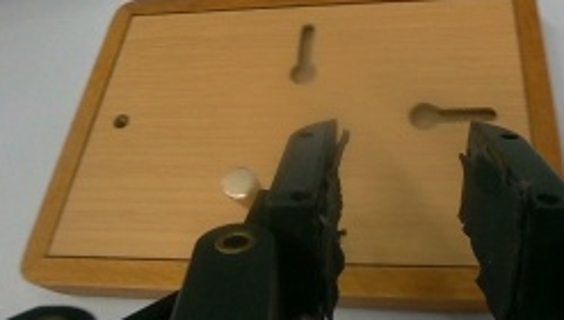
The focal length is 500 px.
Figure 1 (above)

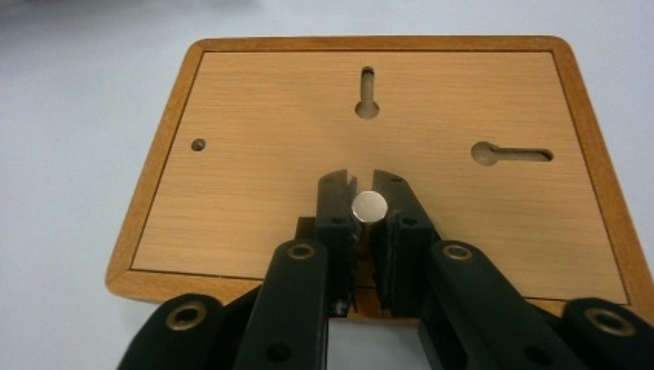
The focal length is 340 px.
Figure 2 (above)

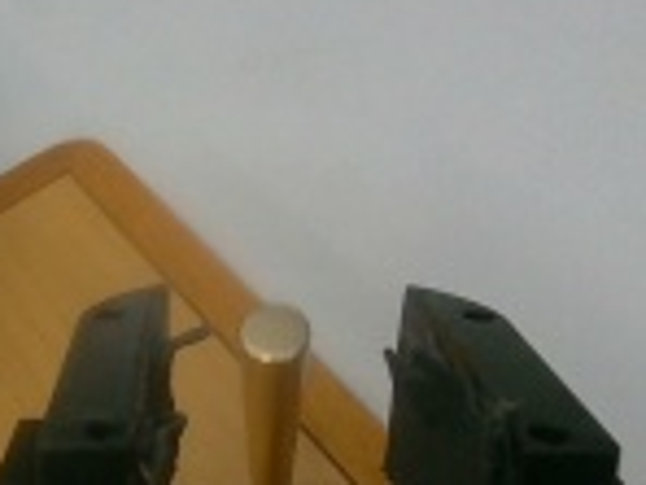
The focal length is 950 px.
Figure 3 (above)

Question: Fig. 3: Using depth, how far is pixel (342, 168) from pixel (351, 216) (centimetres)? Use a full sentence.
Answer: Taking depth into account, pixel (342, 168) and pixel (351, 216) are 1.3 cm apart.

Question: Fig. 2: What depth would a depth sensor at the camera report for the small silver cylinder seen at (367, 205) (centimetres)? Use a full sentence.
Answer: The distance from the camera to the small silver cylinder seen at (367, 205) is 8.5 cm.

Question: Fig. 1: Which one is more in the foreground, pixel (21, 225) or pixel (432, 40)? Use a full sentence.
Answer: Looking at pixel (21, 225) and pixel (432, 40), what sits nearer the lens is pixel (432, 40).

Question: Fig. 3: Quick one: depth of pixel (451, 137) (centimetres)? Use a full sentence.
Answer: The z-distance from the camera to pixel (451, 137) is 20.2 cm.

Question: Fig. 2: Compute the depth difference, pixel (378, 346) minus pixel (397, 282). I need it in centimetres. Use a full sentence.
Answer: The camera's distance to pixel (378, 346) is greater than its distance to pixel (397, 282) by 3.7 cm.

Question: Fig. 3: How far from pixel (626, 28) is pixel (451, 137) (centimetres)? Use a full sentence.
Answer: Measured in 3D, the distance from pixel (451, 137) to pixel (626, 28) is 5.0 cm.

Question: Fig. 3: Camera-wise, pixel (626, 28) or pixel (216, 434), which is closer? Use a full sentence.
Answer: In the comparison between pixel (626, 28) and pixel (216, 434), the closer to the camera is pixel (216, 434).

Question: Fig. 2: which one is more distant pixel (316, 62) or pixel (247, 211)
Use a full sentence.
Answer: Of the two, pixel (316, 62) and pixel (247, 211), the farther is pixel (316, 62).

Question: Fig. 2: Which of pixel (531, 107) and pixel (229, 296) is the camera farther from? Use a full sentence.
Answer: Looking at pixel (531, 107) and pixel (229, 296), the one further back is pixel (531, 107).

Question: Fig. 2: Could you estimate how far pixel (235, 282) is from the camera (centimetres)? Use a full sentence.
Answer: The camera depth at pixel (235, 282) is 9.7 cm.

